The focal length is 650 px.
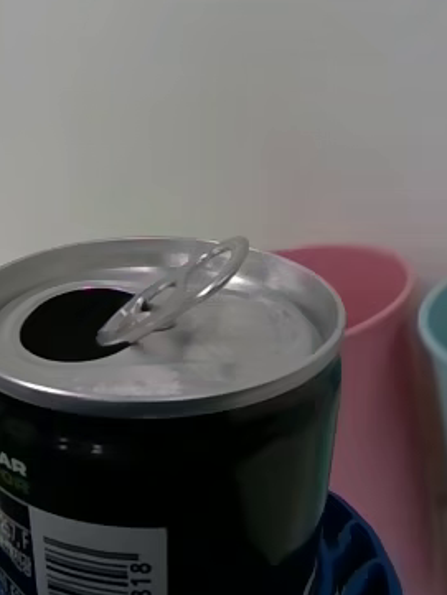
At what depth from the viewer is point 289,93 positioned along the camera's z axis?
17.86 inches

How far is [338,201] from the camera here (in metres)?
0.47

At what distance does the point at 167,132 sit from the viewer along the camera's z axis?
0.52 metres

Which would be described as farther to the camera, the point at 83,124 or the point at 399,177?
the point at 83,124

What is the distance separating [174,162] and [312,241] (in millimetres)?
130

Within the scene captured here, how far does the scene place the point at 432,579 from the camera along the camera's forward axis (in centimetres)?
40.8

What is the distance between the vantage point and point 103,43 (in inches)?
20.20

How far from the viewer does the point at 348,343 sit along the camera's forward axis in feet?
1.08

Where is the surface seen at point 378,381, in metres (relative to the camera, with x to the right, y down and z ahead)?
(0.078, 0.043, 0.344)

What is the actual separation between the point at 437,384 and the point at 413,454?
0.08 meters

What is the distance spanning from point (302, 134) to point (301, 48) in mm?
57

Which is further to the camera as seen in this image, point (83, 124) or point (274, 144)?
point (83, 124)

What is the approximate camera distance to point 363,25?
413mm

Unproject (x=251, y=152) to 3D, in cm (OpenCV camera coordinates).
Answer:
(2.0, -10.8, 48.6)

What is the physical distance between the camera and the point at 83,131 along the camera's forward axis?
56.2 cm

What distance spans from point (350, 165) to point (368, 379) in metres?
0.17

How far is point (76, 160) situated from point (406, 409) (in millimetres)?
367

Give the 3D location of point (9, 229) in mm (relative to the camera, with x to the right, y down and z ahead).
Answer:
(-230, -73, 675)

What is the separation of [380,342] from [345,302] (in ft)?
0.40

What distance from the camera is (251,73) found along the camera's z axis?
0.46 meters
